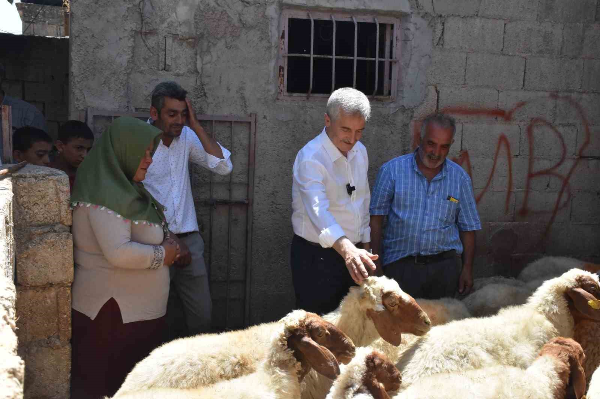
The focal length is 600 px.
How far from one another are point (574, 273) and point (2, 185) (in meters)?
3.52

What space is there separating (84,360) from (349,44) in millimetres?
3546

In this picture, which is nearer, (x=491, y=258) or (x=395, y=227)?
(x=395, y=227)

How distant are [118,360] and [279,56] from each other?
2884 mm

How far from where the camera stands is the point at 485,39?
219 inches

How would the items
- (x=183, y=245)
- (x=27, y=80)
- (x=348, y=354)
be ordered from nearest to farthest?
1. (x=348, y=354)
2. (x=183, y=245)
3. (x=27, y=80)

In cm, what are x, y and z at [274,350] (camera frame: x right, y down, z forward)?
(-13, 79, 312)

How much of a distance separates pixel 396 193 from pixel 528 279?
5.41 feet

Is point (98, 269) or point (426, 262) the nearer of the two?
point (98, 269)

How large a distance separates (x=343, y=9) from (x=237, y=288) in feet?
8.70

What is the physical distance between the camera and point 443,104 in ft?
18.2

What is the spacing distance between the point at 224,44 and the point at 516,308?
3.14 metres

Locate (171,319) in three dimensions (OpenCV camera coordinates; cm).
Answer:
(-110, 103, 513)

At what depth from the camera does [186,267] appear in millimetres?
4445

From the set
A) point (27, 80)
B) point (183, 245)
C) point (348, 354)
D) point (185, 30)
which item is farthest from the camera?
point (27, 80)

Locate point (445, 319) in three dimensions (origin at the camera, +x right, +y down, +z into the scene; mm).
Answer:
(1001, 828, 4117)

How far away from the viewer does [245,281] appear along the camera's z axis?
211 inches

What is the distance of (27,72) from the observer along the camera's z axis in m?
7.74

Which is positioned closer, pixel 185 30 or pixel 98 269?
pixel 98 269

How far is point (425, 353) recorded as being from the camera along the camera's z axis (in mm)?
3477

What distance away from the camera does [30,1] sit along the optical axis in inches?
412

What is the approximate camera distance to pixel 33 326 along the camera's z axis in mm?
3582

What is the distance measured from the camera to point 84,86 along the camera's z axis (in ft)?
15.9
